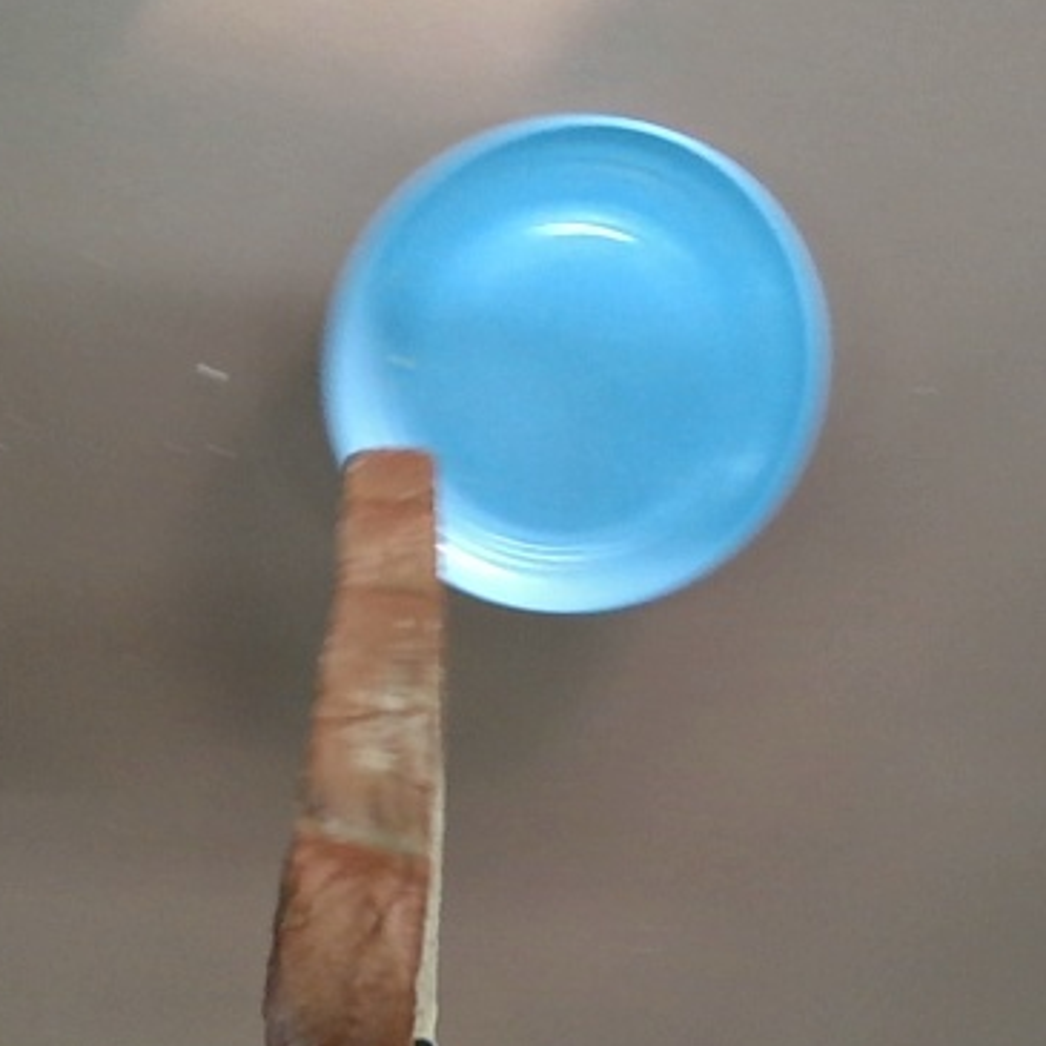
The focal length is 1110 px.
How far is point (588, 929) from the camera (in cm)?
60.8
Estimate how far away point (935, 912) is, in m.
0.606
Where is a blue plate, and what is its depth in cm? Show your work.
Position in the image: (583, 313)
Edges: (421, 169), (743, 542)
Apparent size = √((743 − 421)² + (542 − 169)²) = 493 px
Real size ≈ 20.2 cm
Distance = focal length × real size / apparent size = 1110 × 20.2 / 493 = 45.5 cm
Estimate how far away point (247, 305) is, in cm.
45.7
